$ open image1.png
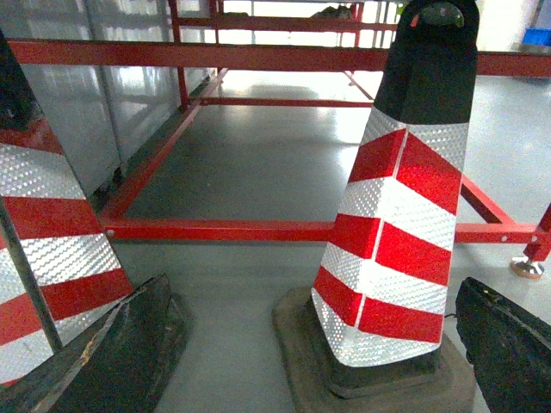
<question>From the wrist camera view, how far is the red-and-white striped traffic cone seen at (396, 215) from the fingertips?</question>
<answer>Approximately 0.419m</answer>
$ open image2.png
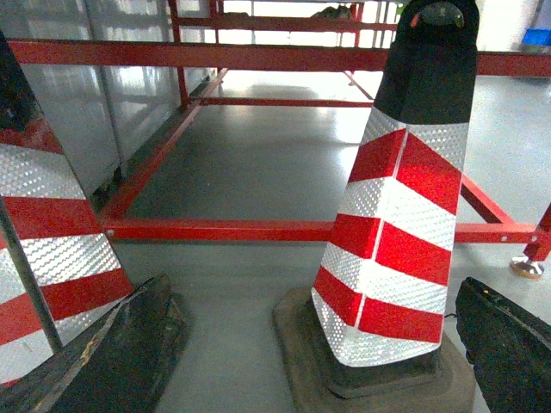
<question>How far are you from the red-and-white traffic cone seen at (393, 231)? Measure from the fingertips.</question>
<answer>Approximately 0.427m</answer>
